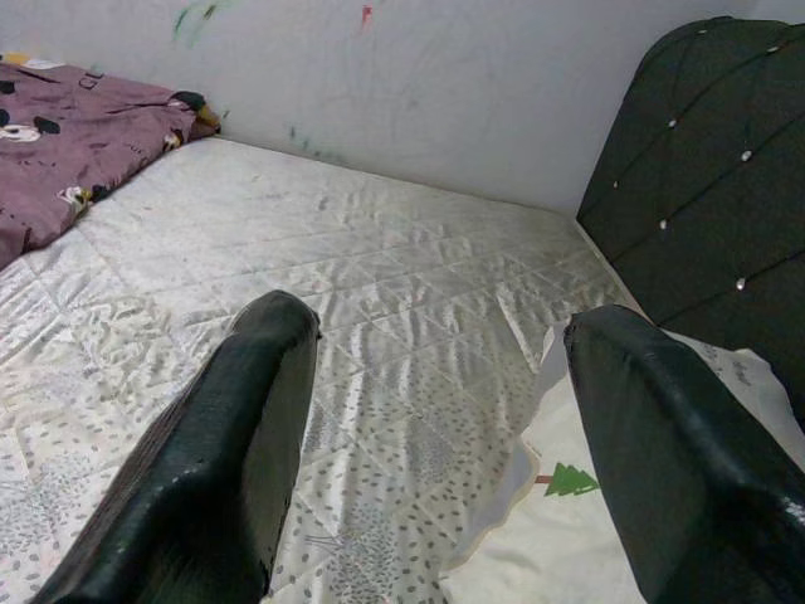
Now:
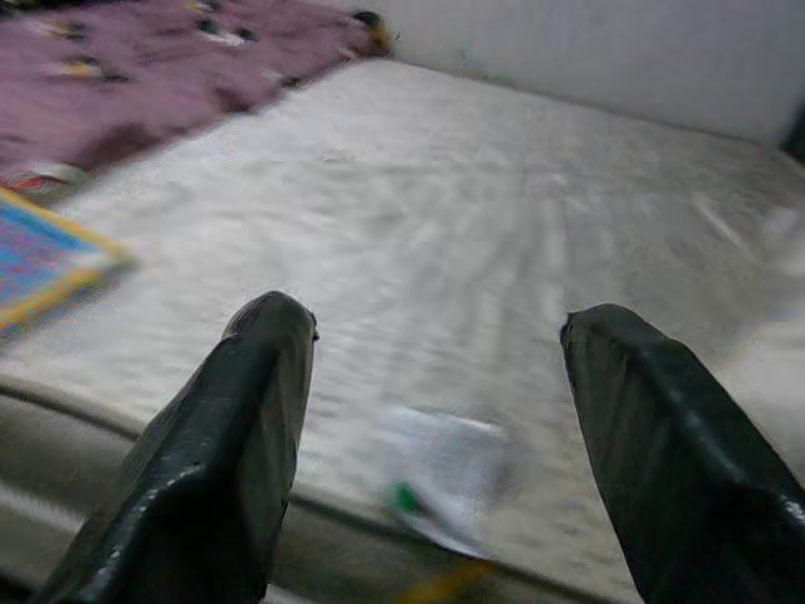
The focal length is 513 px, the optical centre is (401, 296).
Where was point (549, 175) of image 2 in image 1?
[361, 291]
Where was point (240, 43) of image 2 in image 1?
[35, 139]
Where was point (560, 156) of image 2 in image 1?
[376, 261]
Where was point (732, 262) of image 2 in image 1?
[514, 378]
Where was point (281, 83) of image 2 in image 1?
[81, 201]
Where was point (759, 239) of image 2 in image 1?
[542, 341]
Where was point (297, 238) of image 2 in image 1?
[72, 446]
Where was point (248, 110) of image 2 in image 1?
[39, 246]
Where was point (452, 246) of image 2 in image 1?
hidden
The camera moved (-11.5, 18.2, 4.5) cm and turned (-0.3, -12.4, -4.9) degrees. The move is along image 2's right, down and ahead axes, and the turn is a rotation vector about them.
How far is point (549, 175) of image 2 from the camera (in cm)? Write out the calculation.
Same point in image 1: (361, 291)
Lens distortion: small
Corrected for the turn = (361, 291) rotated by (0.3, 12.4, 4.9) degrees = (473, 290)
Disparity in y = 290 − 175 = 115 px
Pixels from centre = 290 − 296 = -6 px
Depth = (focal length × move down − pixels from centre × move ahead) ÷ disparity = (513 × 18.2 − (-6) × 4.5) ÷ 115 = (9336.6 − (-27)) ÷ 115 = 9363.6 ÷ 115 = 81.4 cm
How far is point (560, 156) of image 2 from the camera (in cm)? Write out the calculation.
Same point in image 1: (376, 261)
Lens distortion: small
Corrected for the turn = (376, 261) rotated by (0.3, 12.4, 4.9) degrees = (491, 261)
Disparity in y = 261 − 156 = 105 px
Pixels from centre = 261 − 296 = -35 px
Depth = (focal length × move down − pixels from centre × move ahead) ÷ disparity = (513 × 18.2 − (-35) × 4.5) ÷ 105 = (9336.6 − (-157.5)) ÷ 105 = 9494.1 ÷ 105 = 90.4 cm
